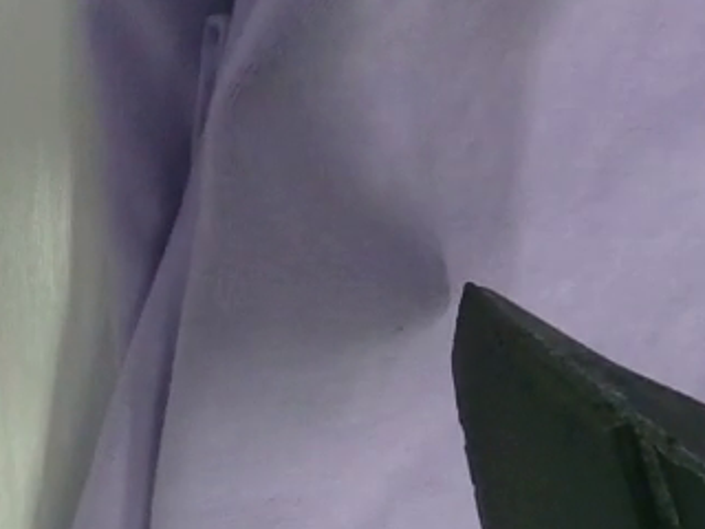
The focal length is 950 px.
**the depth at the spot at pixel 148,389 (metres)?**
The spot at pixel 148,389 sits 0.164 metres from the camera.

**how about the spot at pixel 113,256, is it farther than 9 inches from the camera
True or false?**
False

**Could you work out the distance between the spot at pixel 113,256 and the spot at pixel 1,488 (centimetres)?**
The direct distance between the spot at pixel 113,256 and the spot at pixel 1,488 works out to 5.0 centimetres.

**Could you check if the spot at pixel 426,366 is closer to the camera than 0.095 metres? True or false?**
False

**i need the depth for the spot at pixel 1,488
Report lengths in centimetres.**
The spot at pixel 1,488 is at a depth of 17.1 centimetres.

